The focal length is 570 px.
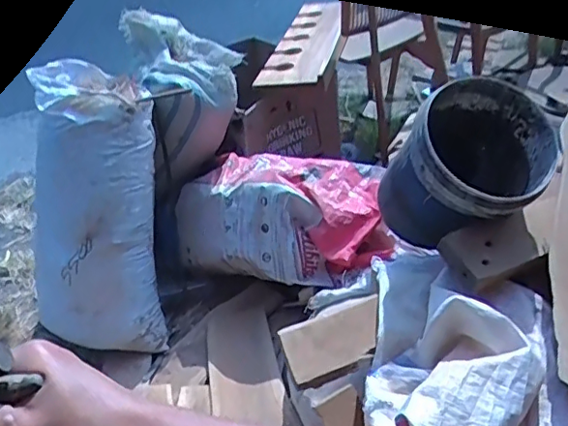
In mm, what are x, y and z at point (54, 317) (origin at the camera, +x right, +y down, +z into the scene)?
(-670, 304, 1631)

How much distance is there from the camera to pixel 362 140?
2.540 metres

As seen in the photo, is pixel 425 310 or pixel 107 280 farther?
pixel 107 280

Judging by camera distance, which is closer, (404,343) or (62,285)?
(404,343)

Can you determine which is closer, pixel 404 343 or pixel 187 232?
pixel 404 343

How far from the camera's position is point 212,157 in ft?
6.180

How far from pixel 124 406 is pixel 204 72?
1.593 m

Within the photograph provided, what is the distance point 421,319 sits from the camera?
1180 millimetres

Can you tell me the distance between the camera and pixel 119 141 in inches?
59.51

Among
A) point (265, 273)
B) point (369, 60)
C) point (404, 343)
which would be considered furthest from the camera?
point (369, 60)

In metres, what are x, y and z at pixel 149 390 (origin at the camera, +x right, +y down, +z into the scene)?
(-0.371, 0.490, 1.552)

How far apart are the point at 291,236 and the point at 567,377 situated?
2.566ft

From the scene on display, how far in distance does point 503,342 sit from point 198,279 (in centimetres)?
98.8

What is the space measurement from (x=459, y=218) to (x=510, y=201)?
0.130 m

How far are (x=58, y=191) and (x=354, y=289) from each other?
0.820 m

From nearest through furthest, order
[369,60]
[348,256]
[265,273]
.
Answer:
[348,256] → [265,273] → [369,60]

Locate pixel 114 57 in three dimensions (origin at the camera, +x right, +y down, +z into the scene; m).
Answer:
(-0.535, -0.490, 1.770)

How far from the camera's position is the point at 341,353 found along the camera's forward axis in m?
1.167

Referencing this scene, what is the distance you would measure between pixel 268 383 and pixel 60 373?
4.188 ft

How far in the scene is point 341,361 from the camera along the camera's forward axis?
45.70 inches

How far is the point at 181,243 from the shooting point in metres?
1.820

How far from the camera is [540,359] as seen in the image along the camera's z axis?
1059 mm

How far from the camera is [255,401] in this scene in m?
1.452
